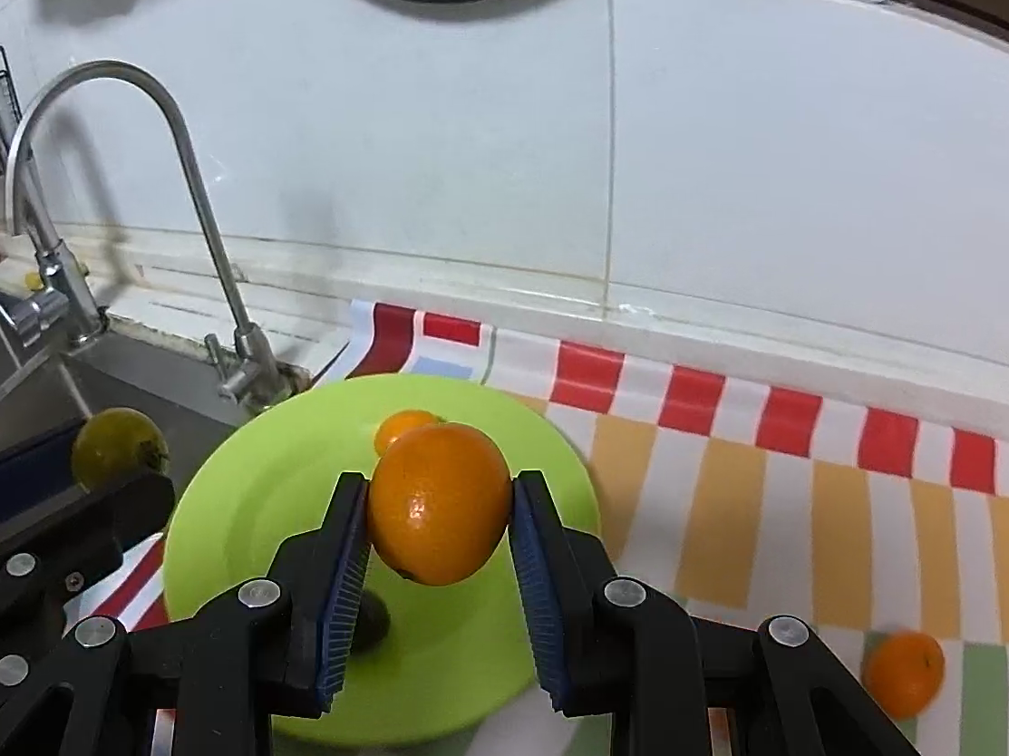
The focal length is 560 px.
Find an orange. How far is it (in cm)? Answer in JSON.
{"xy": [439, 504], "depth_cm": 10.4}
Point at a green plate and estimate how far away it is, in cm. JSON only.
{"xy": [251, 531], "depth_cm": 27.4}
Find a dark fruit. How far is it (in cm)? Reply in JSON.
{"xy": [373, 622], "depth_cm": 21.3}
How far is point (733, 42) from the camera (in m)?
0.217
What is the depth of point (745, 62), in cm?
22.0
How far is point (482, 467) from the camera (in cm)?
10.9
